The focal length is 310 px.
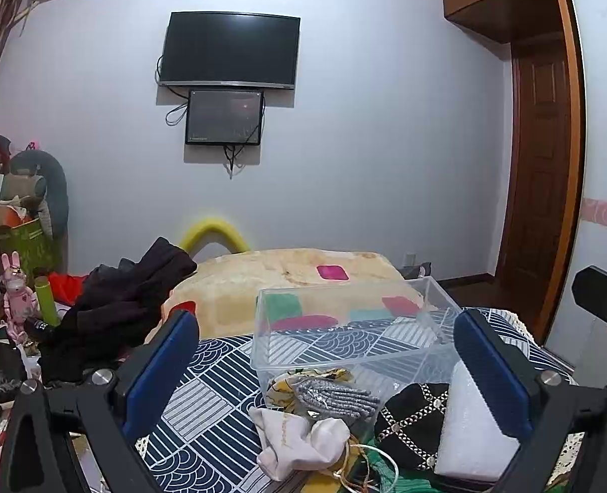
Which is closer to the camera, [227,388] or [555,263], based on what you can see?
[227,388]

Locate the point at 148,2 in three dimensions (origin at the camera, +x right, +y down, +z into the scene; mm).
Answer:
(-927, -1346, 1170)

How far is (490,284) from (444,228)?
732 millimetres

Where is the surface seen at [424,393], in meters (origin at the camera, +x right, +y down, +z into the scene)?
(0.114, 0.146, 0.260)

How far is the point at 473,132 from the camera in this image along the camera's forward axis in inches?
73.96

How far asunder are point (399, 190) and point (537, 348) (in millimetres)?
1625

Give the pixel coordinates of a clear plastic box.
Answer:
(351, 326)

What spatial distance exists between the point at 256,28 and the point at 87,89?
1.012 m

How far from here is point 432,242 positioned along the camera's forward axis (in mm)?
2047

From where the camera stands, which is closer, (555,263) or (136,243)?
(555,263)

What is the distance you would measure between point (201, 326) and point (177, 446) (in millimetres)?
414

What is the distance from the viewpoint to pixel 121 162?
4.679 ft

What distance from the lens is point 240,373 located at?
367 millimetres

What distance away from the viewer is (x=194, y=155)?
4.994 ft

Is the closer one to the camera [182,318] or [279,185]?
[182,318]

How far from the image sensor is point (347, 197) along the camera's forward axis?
179.5 cm

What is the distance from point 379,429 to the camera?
237mm

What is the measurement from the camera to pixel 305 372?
0.938 feet
